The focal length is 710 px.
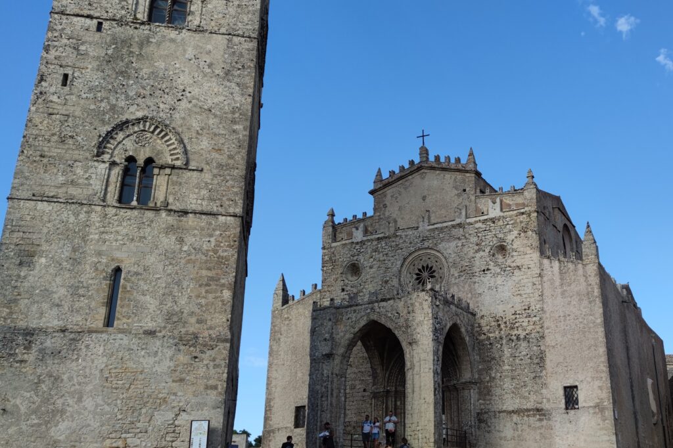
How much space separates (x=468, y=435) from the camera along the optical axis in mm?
23250

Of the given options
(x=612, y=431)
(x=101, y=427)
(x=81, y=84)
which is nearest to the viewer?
(x=101, y=427)

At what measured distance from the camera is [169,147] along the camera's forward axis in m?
15.9

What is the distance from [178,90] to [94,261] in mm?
4433

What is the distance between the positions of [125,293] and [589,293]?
15.0m

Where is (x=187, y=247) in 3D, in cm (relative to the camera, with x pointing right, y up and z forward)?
(-315, -51, 1508)

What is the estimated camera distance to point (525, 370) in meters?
23.3

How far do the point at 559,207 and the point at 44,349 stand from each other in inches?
780

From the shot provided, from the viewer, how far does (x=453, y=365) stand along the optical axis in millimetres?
24469

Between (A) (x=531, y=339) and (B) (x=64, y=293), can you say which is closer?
(B) (x=64, y=293)

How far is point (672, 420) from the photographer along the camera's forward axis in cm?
3020

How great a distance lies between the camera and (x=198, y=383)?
1405 cm

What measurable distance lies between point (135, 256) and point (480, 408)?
13617 millimetres

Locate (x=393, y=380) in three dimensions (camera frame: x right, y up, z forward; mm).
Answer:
(2007, -5533, 25156)

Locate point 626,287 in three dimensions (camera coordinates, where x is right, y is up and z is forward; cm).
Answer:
(1192, -260, 2927)

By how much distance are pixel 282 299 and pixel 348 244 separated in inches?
145

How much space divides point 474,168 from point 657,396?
11.9 metres

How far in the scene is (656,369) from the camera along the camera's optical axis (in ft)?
97.5

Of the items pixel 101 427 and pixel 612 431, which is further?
pixel 612 431

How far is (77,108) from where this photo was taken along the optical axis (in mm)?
15875

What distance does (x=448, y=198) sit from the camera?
88.4 feet

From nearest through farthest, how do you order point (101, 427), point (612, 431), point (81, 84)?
1. point (101, 427)
2. point (81, 84)
3. point (612, 431)

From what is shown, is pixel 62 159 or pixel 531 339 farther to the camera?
pixel 531 339
